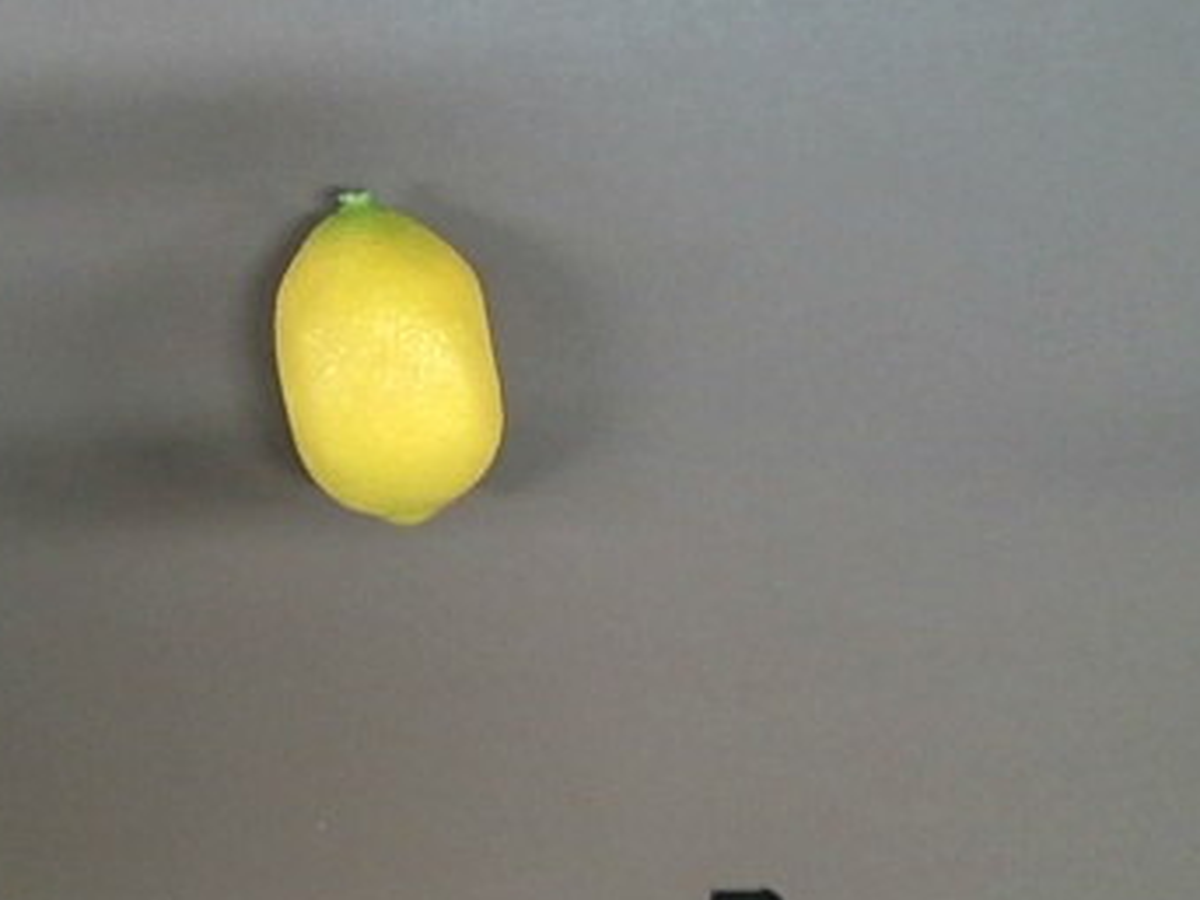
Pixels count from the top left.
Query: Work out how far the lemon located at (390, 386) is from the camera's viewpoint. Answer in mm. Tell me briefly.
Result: 358 mm or so.
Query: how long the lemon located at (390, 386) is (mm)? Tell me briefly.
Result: 93 mm end to end.
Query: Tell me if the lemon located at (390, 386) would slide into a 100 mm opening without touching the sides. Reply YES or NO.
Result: YES
